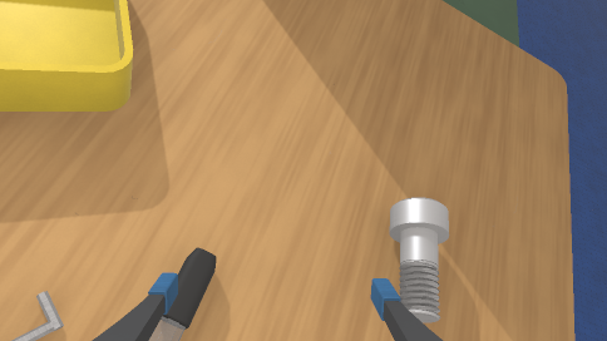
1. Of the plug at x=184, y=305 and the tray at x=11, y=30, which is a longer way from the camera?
The tray is farther.
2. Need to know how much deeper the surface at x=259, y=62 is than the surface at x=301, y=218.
It's 1.6in deeper.
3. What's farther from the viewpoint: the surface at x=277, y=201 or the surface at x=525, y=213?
That's the surface at x=525, y=213.
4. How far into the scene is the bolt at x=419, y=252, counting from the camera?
About 8.6in from the camera.
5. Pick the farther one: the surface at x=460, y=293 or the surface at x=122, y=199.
The surface at x=460, y=293 lies farther out.
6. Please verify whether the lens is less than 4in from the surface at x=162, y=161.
No
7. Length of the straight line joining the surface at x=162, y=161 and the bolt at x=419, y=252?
I get 5.5in.
